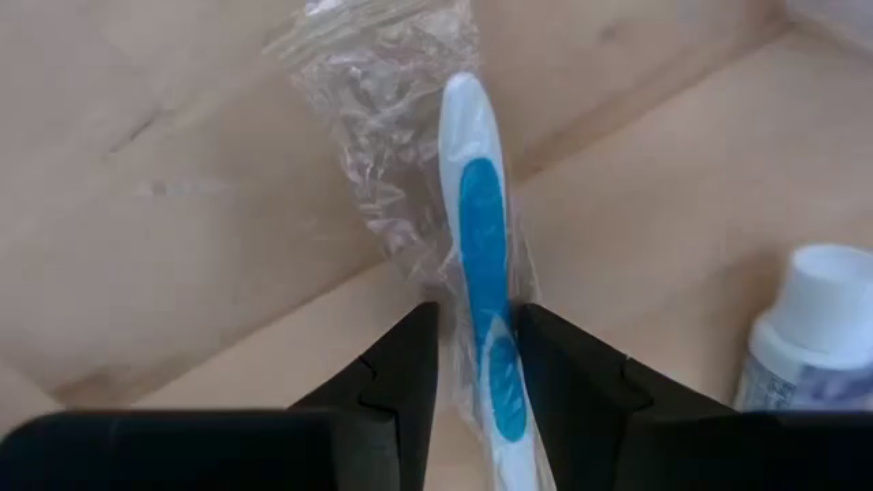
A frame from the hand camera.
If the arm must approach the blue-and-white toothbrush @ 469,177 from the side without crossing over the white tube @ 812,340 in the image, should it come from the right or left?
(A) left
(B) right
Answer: (A) left
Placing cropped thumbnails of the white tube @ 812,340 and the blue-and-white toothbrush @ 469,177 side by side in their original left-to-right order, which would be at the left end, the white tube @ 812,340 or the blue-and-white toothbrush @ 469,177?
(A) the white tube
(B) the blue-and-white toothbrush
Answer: (B) the blue-and-white toothbrush
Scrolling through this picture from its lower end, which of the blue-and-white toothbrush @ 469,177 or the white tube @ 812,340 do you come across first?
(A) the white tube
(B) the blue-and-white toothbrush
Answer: (A) the white tube
